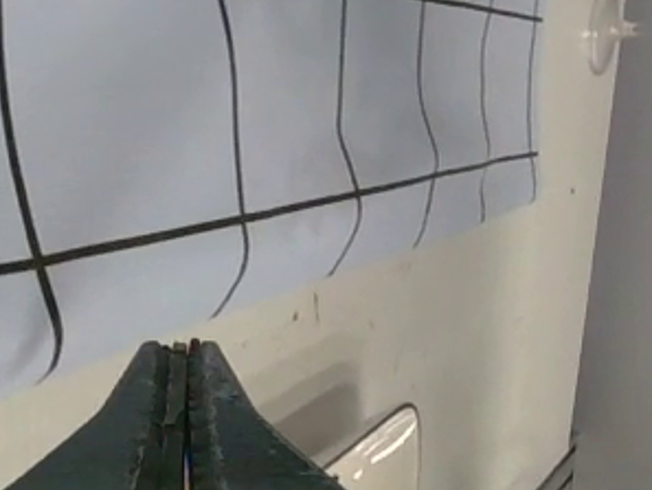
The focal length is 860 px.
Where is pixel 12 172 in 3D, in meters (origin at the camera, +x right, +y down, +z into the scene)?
(-0.077, -0.018, 0.202)

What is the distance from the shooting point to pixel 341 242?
358 mm

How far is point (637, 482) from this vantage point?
0.843 meters

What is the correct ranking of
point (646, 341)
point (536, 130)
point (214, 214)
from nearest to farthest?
point (214, 214) < point (536, 130) < point (646, 341)

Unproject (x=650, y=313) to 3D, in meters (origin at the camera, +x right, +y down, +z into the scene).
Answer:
(0.282, 0.060, 0.811)

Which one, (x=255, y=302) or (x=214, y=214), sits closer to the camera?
(x=214, y=214)

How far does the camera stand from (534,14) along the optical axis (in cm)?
54.3

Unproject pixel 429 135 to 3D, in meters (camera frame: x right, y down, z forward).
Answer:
(0.048, -0.052, 0.425)

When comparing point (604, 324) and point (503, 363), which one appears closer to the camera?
point (503, 363)

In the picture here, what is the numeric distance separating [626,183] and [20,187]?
684mm

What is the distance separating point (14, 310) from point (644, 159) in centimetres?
68.8

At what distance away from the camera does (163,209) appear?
10.01 inches

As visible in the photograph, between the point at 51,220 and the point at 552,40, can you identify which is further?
the point at 552,40

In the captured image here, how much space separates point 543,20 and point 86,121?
40.2 cm

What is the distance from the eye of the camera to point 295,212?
1.056 feet

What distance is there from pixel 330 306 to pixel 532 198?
25.0 cm

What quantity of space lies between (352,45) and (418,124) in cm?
7.6

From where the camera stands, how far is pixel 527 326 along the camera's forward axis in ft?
2.096

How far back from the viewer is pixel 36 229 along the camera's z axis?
0.211 m

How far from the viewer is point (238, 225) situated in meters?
0.289

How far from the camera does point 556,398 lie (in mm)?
742

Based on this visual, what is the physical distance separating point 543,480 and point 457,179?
380mm

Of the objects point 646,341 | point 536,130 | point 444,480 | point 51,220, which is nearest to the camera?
point 51,220
